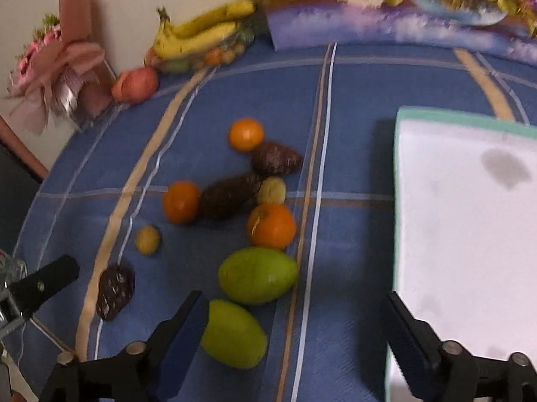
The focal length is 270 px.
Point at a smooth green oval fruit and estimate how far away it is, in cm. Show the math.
Location: (255, 275)
Edge pixels: (218, 275), (297, 275)
Apparent span = 297 - 218 = 79 px
Real span ≈ 5.1 cm
Distance = focal length * real span / apparent span = 270 * 5.1 / 79 = 17.4 cm
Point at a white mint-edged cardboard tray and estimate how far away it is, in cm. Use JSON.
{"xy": [516, 219], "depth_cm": 15.9}
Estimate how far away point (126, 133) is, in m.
0.360
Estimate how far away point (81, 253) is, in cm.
25.5
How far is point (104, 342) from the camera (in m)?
0.191
